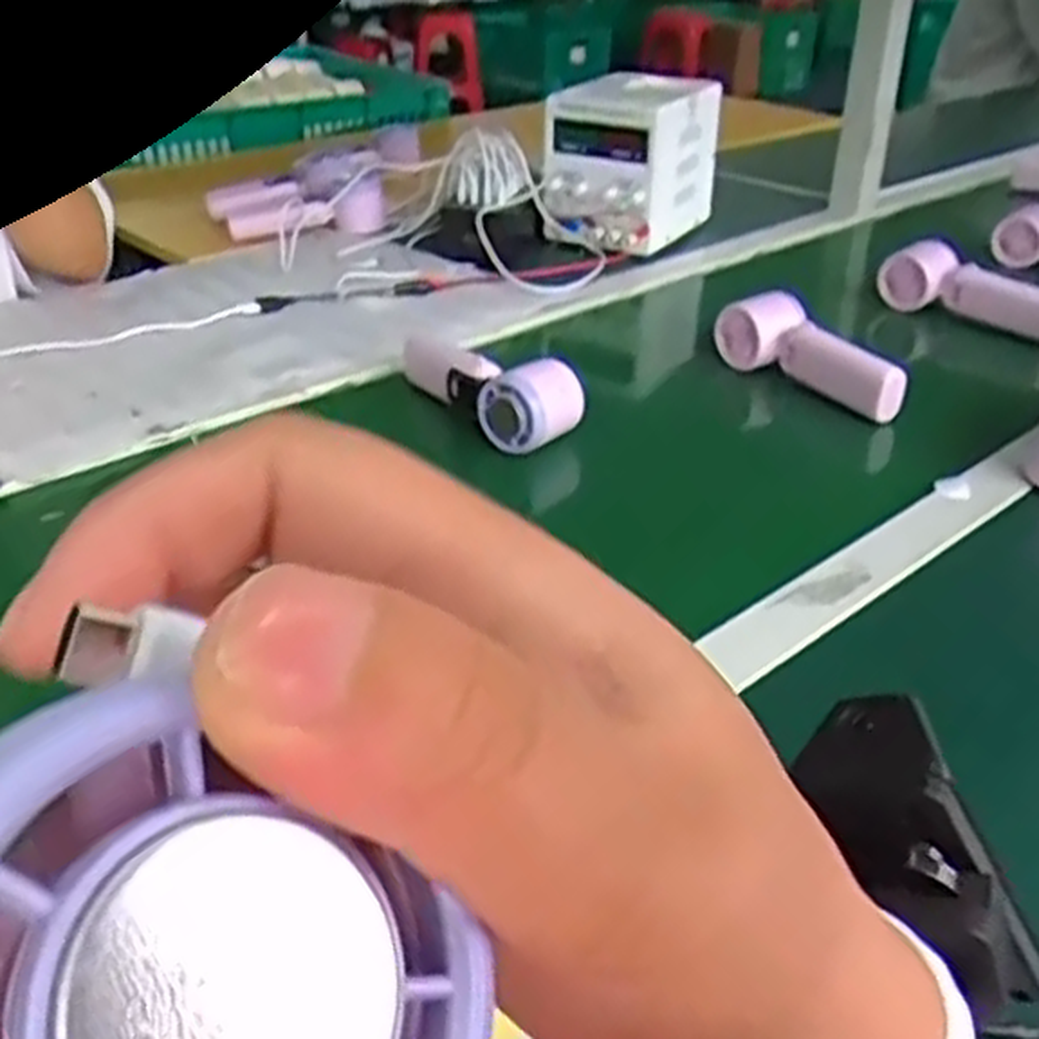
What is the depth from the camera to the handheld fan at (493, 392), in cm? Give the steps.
Edges: (403, 375), (586, 402)
True size across the view ≈ 13.6 cm
Apparent size = √((586 - 403)² + (402 - 375)²) = 185 px
Focal length ≈ 1100 px
Distance from the camera = focal length × true size / apparent size = 1100 × 13.6 / 185 = 80.9 cm
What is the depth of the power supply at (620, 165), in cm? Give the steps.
Edges: (635, 72), (635, 256)
True size across the view ≈ 20.3 cm
Apparent size = 256 - 72 = 184 px
Distance from the camera = focal length × true size / apparent size = 1100 × 20.3 / 184 = 121.4 cm
